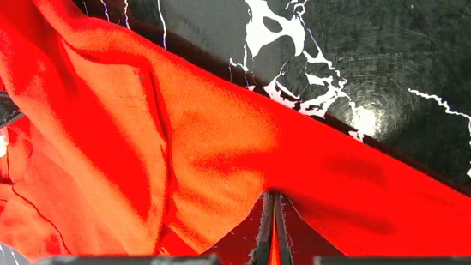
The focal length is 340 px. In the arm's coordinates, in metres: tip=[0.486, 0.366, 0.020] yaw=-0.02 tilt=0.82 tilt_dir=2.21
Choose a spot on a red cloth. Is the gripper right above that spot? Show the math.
Red cloth: at (142, 155)
Spot straight below the gripper: (277, 198)
Error right in the image: about -0.076 m
Error up in the image: about 0.012 m
Image right, in the arm's axes = (cos(yaw), sin(yaw)) = (cos(-0.02), sin(-0.02)) = (1.000, -0.020)
Image up, in the arm's axes = (-sin(yaw), cos(yaw)) = (0.020, 1.000)
Move = error right * image right + error up * image up = -0.076 * (1.000, -0.020) + 0.012 * (0.020, 1.000) = (-0.076, 0.014) m
Goal = tip + move = (0.486, 0.366) + (-0.076, 0.014) = (0.410, 0.380) m
Length of the move = sqrt((-0.076)^2 + 0.014^2) = 0.077 m
Lined up (within 0.02 m)? 0.077 >= 0.02, so no
